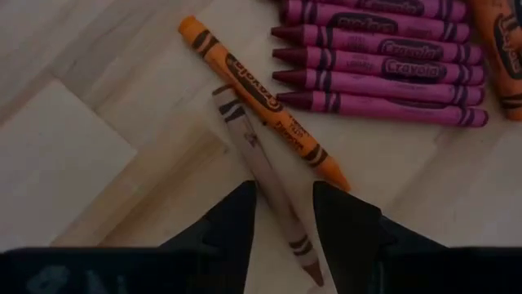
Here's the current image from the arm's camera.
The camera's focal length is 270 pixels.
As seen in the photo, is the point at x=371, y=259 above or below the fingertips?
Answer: Below.
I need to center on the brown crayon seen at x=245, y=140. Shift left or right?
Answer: Left.
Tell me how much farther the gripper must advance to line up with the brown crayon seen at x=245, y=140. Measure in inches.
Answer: Roughly 0.2 inches.
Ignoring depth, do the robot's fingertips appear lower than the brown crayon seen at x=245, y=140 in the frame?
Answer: Yes.
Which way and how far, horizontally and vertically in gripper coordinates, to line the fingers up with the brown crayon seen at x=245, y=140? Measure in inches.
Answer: Left by 0.7 inches; up by 0.9 inches.
